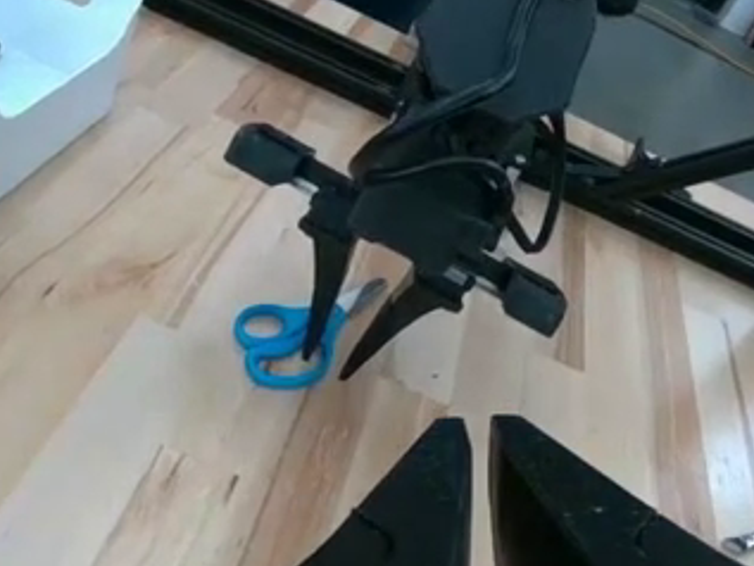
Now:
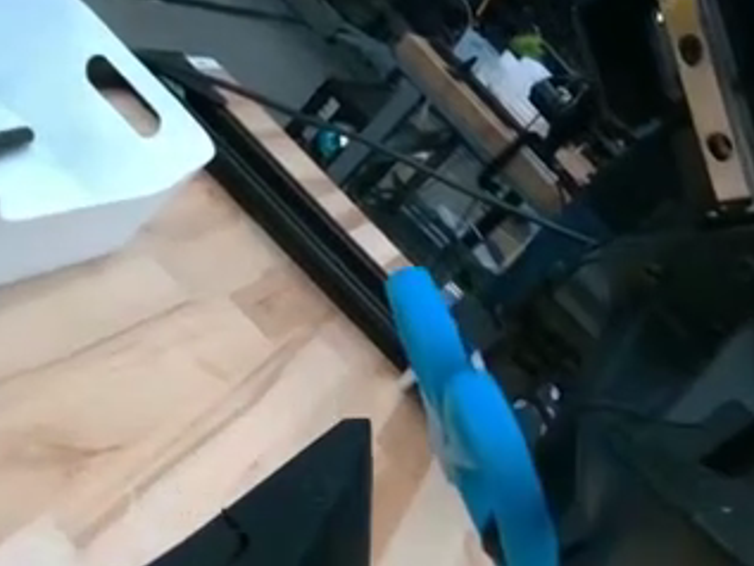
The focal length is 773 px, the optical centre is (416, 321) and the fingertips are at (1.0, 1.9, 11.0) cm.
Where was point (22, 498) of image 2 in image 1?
[120, 309]
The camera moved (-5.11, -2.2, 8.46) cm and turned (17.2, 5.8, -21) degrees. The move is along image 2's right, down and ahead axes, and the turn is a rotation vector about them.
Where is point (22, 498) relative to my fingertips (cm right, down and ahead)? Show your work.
Match in image 1: (120, 309)
Lens distortion: small
Corrected for the turn = (120, 309) rotated by (-17.2, -5.8, 21) degrees = (3, 416)
Shift in y = 416 - 498 = -82 px
Pixels from centre = 416 - 321 = 95 px
Depth = (focal length * move down - pixels from centre * move ahead) / shift = (773 * (-2.2) - 95 * 8.46) / (-82) = (-1700.6 - 803.7) / (-82) = -2504.3 / (-82) = 30.5 cm
Right of the camera ≈ -15.7 cm
Down from the camera ≈ 7.1 cm
Offset = (right, down, depth) - fingertips = (-15.7, 7.1, 30.5) - (1.0, 1.9, 11.0) = (-16.7, 5.2, 19.5) cm
Would the fingertips close on that exact spot? no
